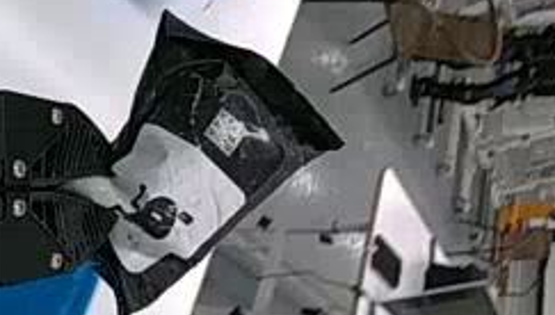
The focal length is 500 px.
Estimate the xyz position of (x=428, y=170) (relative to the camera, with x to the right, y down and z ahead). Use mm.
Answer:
(1121, 97, 3713)

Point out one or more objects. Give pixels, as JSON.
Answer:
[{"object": "pouch", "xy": [238, 172]}]

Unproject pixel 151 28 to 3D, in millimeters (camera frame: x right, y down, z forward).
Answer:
(-123, -125, 487)

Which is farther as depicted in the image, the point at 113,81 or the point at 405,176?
the point at 405,176

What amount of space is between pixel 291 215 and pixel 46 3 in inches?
71.05

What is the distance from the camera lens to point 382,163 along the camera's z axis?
299.6 centimetres

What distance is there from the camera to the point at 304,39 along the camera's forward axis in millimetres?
2310

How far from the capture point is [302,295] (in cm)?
209.0

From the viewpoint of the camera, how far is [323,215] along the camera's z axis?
2386 mm

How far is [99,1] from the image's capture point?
0.437 metres

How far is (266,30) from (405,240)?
2.577ft

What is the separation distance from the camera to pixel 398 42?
2.071 m

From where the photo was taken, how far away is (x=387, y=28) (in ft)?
10.234

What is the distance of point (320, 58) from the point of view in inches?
95.32

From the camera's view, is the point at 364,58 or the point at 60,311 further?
the point at 364,58

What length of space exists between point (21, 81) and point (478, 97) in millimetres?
3203

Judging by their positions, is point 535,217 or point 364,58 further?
point 535,217

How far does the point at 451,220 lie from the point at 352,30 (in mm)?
2173
